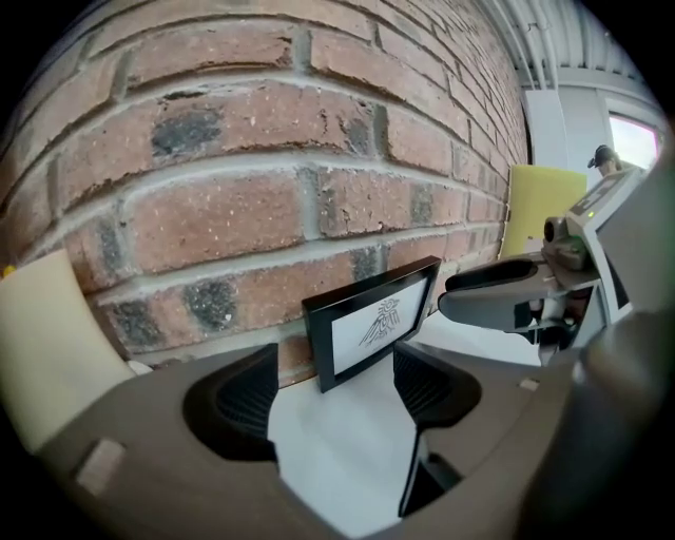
Comparing how far point (282, 354) and point (347, 123) are from the camera, the farther is point (282, 354).
The distance between the camera and point (407, 270) comes out to 14 cm.
Relative to point (227, 172), point (479, 246) is further back by 20 cm.
As far as I can tell, point (310, 209) is 10 cm from the camera.
